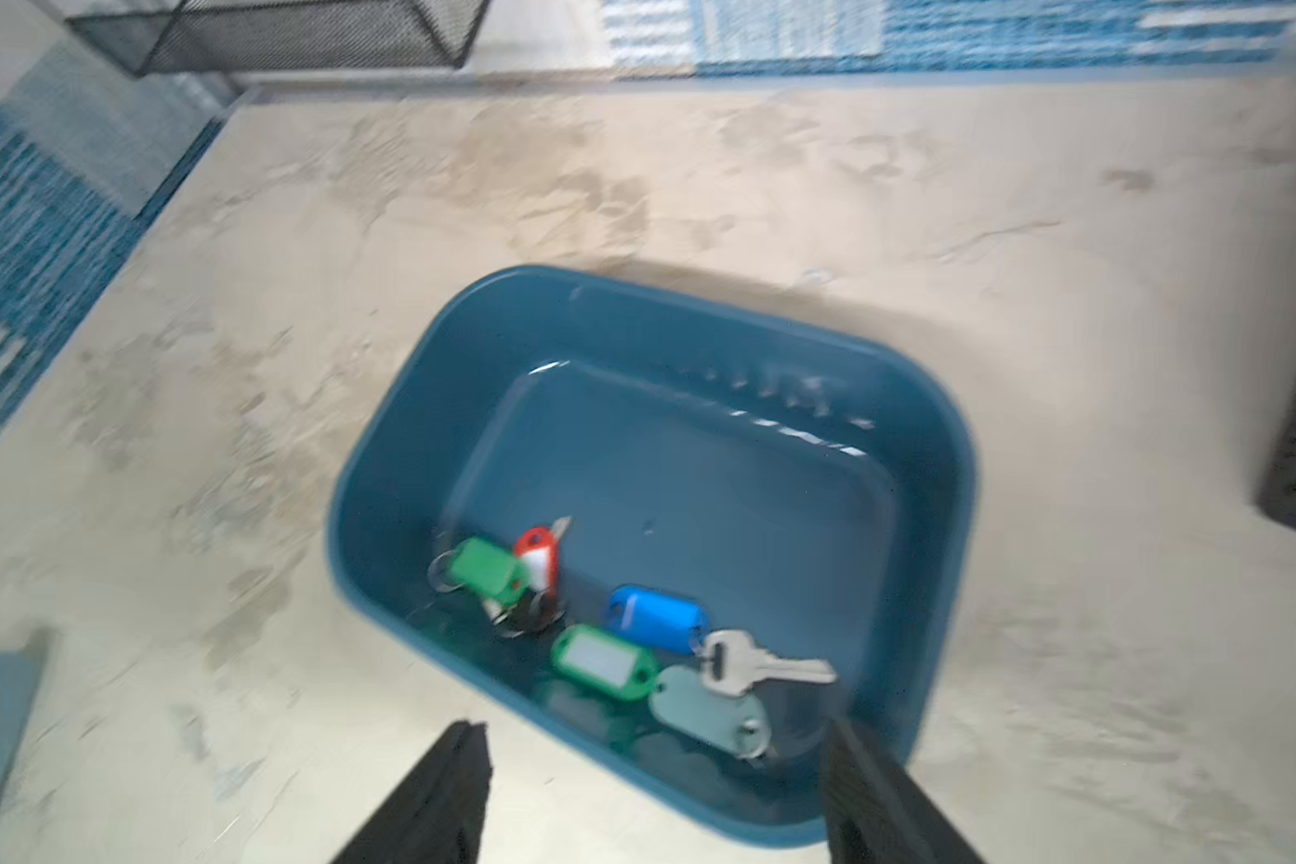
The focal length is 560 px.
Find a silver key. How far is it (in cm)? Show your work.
Position in the image: (736, 665)
Edge pixels: (703, 663), (829, 663)
Size in pixels = 829 − 703 = 126 px
Physical size ≈ 5.2 cm
Depth = focal length × physical size ÷ size in pixels = 560 × 5.2 ÷ 126 = 23.1 cm
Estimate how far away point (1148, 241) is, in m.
0.272
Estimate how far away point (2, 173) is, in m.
0.451
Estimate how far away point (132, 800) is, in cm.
28.7
